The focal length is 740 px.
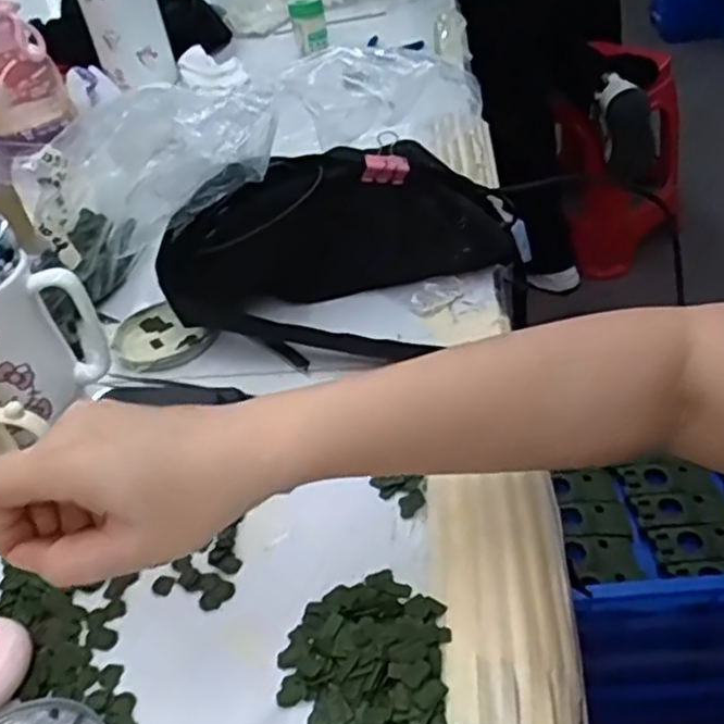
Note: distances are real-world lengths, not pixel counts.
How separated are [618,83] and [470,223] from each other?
1264mm

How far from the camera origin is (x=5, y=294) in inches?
17.51

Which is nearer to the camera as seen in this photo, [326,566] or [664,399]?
[664,399]

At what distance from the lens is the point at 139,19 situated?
1.01 metres

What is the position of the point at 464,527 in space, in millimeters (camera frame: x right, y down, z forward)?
(53, 86, 384)

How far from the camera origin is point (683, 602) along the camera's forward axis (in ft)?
2.37

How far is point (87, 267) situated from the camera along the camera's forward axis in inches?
23.61

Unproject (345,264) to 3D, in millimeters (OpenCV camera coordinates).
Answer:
(-13, -75, 567)

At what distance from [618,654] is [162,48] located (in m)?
0.98

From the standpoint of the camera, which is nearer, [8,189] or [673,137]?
[8,189]

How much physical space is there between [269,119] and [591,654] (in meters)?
0.63

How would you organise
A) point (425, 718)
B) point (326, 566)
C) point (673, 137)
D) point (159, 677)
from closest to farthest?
point (425, 718), point (159, 677), point (326, 566), point (673, 137)

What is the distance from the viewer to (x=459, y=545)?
14.92 inches

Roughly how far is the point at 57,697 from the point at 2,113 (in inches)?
25.21

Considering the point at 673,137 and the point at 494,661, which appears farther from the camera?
the point at 673,137

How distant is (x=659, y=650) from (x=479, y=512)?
19.91 inches

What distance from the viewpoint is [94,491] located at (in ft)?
0.97

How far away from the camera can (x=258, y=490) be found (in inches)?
12.41

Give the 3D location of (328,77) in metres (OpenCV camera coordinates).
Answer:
(-0.026, -0.222, 0.574)

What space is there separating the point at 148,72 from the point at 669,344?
91.2 centimetres

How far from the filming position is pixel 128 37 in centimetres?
100.7

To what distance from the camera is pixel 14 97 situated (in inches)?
30.21

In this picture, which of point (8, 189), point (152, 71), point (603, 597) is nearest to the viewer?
point (8, 189)
